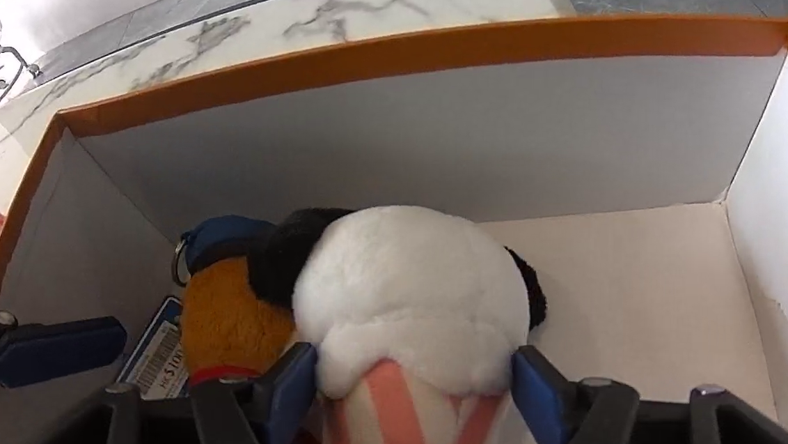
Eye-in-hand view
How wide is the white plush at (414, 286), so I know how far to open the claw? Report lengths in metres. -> 0.066 m, roughly.
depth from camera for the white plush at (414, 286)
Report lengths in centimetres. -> Around 13.0 cm.
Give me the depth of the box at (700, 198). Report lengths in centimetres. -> It's roughly 22.2 cm from the lens.
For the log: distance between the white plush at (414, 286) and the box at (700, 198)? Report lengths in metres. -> Looks like 0.167 m.
